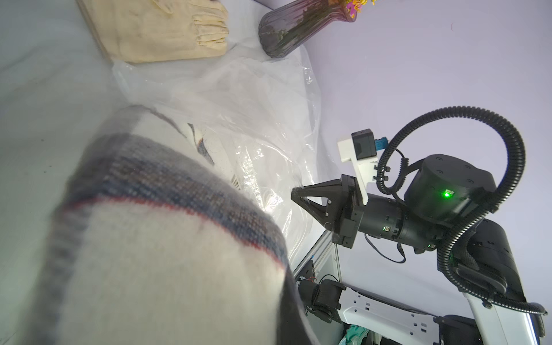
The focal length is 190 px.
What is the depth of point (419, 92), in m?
0.540
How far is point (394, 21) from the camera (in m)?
0.524
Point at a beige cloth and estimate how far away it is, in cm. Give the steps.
Location: (140, 30)
Endpoints: (92, 31), (228, 31)
Size in the image = 228 - 92 = 136 px
Actual size ~ 22.5 cm
Distance from the camera = focal length * actual size / size in the image = 190 * 22.5 / 136 = 31.4 cm
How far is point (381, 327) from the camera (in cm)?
42.2
